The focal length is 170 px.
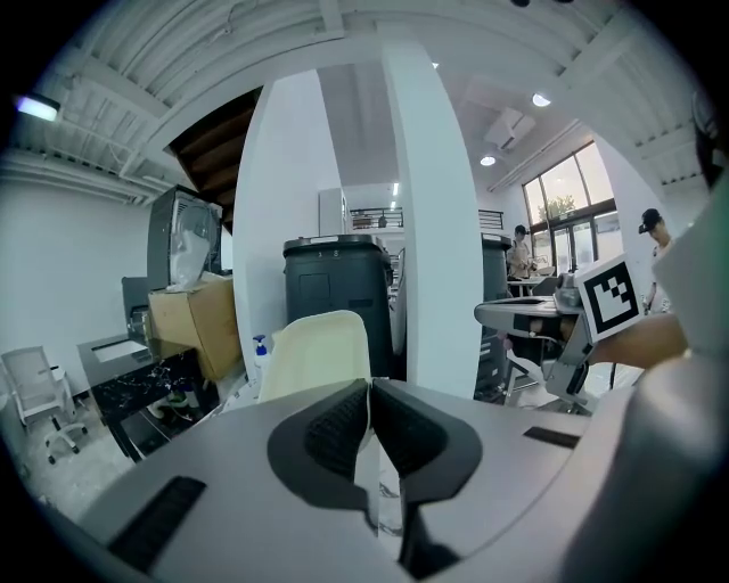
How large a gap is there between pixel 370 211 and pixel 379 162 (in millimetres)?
1601

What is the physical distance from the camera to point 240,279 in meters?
0.763

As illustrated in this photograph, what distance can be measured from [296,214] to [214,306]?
953 millimetres

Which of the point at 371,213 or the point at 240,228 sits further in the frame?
the point at 371,213

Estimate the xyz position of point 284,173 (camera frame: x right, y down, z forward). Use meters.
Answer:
(-0.604, -0.878, 1.041)

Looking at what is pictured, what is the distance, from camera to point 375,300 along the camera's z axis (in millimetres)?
836

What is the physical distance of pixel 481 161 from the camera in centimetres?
405.6

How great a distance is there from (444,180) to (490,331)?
2.574 ft

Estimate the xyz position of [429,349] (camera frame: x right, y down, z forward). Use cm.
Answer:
(19.3, 17.1, 49.4)

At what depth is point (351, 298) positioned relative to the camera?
82.5cm

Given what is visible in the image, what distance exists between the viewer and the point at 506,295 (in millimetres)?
833

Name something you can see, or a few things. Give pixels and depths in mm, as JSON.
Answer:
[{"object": "soap dish", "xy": [261, 360], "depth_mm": 430}]

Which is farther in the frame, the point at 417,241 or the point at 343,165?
the point at 343,165

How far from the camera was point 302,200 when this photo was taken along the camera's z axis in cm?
139.4

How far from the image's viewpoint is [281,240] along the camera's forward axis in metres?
1.077

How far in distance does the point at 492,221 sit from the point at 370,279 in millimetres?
6487

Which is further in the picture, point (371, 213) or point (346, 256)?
point (371, 213)

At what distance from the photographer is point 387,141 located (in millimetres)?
3705
